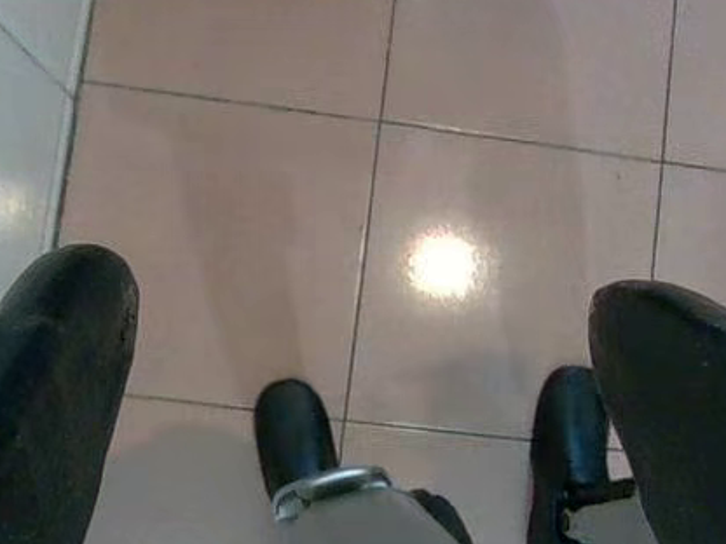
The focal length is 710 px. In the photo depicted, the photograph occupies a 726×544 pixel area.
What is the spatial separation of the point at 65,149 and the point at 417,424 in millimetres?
410

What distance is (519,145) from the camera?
68.1 centimetres

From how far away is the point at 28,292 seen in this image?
0.256ft

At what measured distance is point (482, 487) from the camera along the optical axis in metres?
0.683

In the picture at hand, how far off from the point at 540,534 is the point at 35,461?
2.196 ft

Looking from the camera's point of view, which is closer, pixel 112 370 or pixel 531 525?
pixel 112 370

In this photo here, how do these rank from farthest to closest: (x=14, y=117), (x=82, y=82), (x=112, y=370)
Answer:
(x=82, y=82) → (x=14, y=117) → (x=112, y=370)

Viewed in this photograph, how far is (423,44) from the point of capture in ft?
2.195

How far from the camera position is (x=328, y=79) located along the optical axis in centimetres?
65.5

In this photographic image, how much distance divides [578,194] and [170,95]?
1.292 feet

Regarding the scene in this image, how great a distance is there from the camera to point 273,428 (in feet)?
2.086

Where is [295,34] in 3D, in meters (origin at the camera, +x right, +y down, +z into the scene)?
(-0.063, -0.221, 0.652)

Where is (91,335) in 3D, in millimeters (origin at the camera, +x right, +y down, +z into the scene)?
(-31, 7, 78)

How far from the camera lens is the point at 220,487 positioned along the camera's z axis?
2.157ft

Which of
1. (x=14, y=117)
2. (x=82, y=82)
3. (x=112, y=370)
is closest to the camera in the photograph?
(x=112, y=370)

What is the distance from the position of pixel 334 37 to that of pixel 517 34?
0.176m

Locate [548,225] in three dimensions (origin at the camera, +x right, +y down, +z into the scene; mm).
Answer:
(175, -44, 683)

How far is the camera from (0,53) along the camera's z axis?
0.459 m

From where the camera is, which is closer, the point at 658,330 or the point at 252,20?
the point at 658,330

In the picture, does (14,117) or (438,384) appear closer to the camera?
(14,117)

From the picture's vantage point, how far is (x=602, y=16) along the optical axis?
2.281 ft

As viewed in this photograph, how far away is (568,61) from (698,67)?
13.3 centimetres

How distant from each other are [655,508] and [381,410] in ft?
1.944
